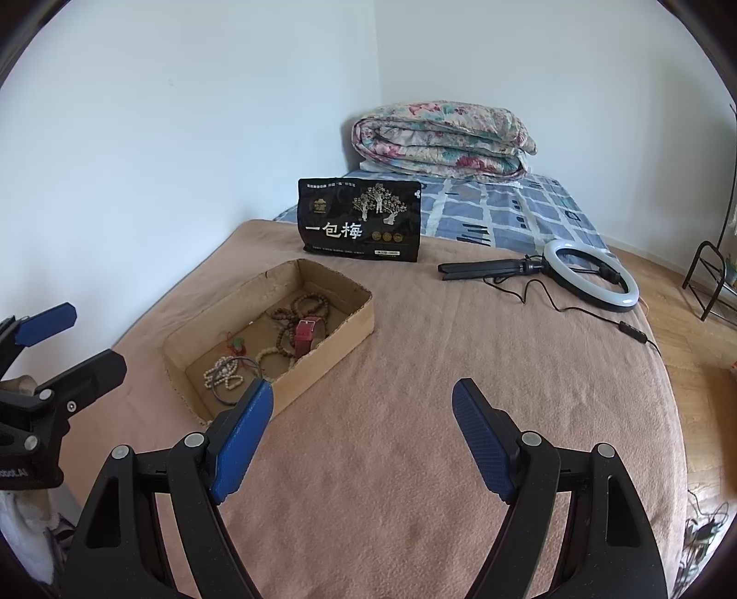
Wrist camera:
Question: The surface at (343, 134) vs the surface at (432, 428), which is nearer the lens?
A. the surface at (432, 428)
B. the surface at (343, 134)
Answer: A

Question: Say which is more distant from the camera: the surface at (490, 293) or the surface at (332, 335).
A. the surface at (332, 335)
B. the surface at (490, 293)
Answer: B

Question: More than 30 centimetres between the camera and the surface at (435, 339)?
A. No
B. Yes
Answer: B

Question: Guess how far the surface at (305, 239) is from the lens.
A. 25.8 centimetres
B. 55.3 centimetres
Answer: B

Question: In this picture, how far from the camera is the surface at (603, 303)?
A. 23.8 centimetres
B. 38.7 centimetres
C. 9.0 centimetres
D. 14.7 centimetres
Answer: B

